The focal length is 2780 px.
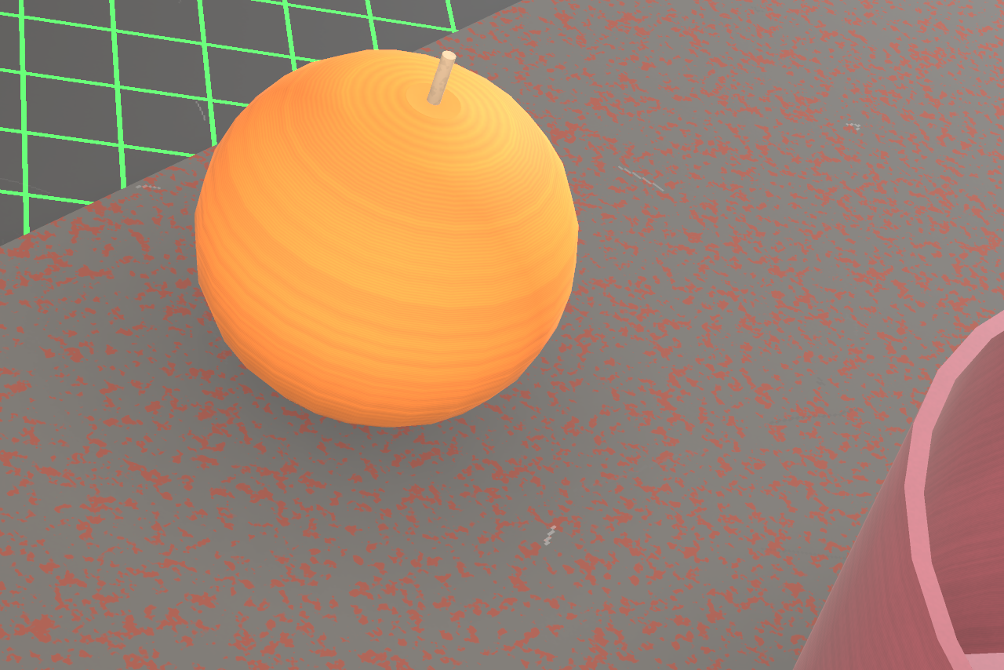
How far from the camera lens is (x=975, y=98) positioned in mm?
669

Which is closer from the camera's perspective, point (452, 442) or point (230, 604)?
point (230, 604)

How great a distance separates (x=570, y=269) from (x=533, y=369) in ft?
0.156

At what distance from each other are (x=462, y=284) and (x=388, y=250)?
14 mm

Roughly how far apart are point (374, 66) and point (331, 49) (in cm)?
11.5

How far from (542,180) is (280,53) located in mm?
127

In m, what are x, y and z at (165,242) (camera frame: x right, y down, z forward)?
(-0.066, -0.018, 0.542)

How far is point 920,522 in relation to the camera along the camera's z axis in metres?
0.394

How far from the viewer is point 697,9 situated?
2.173 ft

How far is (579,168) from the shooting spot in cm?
60.0

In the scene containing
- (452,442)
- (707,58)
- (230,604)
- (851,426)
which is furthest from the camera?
(707,58)

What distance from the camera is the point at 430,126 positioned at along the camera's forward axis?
1.589 feet

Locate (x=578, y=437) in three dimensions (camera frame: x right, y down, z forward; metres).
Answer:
(0.015, 0.020, 0.534)

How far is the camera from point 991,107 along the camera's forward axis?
66.8 centimetres

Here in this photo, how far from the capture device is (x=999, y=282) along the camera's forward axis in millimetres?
614

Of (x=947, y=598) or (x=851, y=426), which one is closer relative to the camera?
(x=947, y=598)

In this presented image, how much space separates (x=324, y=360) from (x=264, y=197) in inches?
1.19

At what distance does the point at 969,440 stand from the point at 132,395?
0.501 ft

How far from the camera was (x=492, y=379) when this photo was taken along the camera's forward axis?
0.496 metres

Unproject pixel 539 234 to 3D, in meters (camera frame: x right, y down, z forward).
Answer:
(0.007, -0.018, 0.489)

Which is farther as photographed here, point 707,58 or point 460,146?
point 707,58

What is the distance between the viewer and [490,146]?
48.7 cm

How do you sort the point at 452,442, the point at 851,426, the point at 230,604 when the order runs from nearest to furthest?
the point at 230,604 < the point at 452,442 < the point at 851,426
